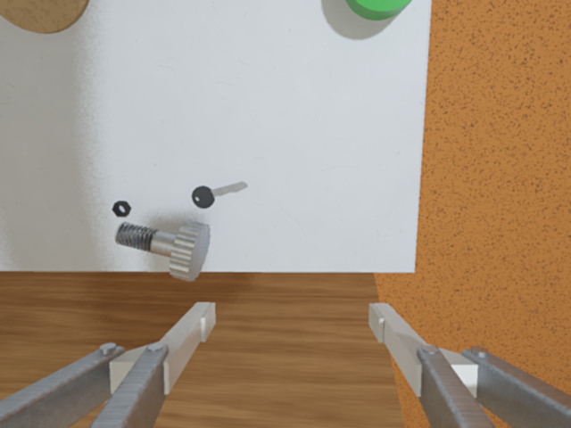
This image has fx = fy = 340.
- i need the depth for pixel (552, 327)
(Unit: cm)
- About 105.8 cm.
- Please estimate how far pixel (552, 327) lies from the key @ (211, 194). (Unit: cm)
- About 124.2 cm.
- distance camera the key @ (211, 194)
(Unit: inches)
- About 11.0 in.
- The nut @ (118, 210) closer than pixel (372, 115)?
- Nope.
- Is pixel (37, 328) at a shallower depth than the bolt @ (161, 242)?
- Nope.
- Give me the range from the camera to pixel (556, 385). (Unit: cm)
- About 113.1 cm.
